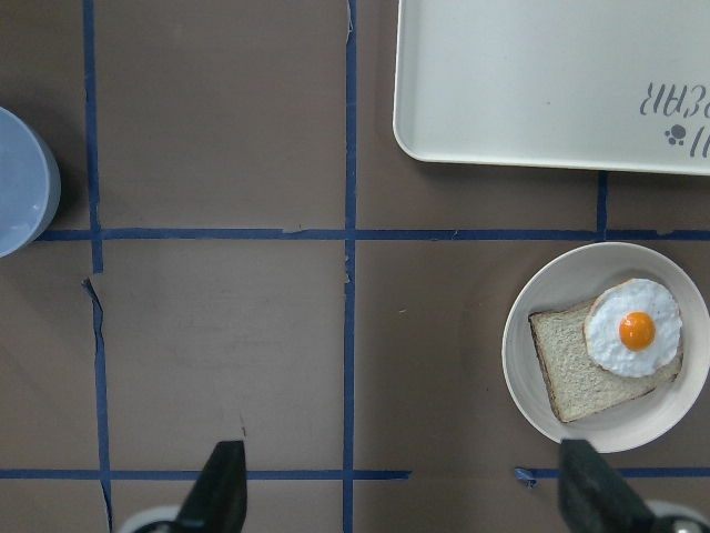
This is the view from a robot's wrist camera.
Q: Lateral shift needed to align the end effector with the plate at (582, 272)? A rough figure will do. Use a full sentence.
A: The left-right offset of the plate at (582, 272) with respect to the end effector is 20cm right.
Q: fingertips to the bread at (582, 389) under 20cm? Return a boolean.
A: False
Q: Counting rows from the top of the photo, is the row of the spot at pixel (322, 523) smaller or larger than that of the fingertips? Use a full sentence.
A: The row number is larger for the spot at pixel (322, 523).
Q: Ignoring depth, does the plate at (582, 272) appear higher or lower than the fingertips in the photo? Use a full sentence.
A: The plate at (582, 272) is higher in the photo.
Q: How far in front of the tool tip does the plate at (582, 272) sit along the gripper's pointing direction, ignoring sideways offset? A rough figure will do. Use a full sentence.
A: The forward offset of the plate at (582, 272) from the gripper's fingertips along the approach axis is 33cm.
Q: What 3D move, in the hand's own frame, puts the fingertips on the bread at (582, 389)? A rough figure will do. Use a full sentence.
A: In the gripper frame, the offset from the fingertips to the bread at (582, 389) is 20cm right, 9cm down and 32cm forward.
